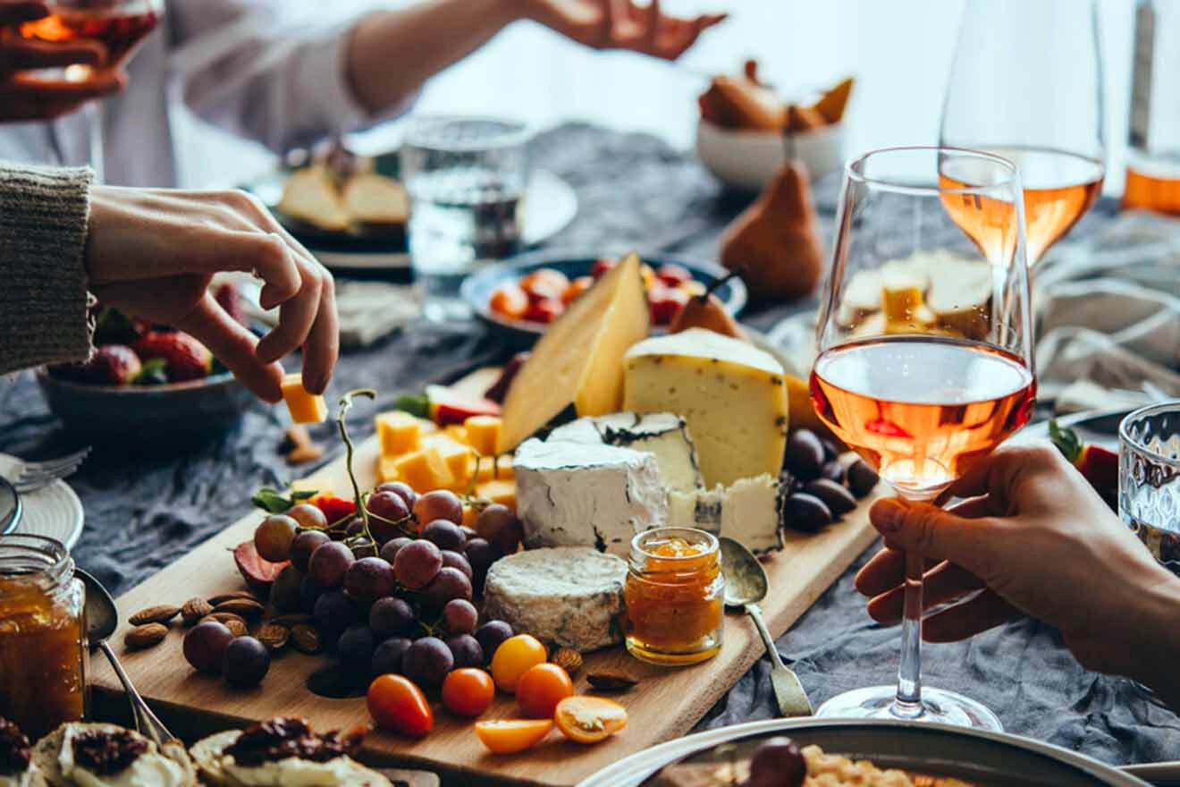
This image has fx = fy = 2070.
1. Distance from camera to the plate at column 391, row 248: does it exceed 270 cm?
No
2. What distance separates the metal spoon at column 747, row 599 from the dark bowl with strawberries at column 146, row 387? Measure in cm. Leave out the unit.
34.2
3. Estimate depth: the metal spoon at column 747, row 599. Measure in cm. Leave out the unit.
94.1
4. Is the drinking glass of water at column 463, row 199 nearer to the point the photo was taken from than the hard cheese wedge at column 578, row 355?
No
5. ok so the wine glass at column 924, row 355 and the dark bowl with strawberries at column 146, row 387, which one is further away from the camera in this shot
dark bowl with strawberries
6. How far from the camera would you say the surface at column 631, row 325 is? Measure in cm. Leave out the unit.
109.6
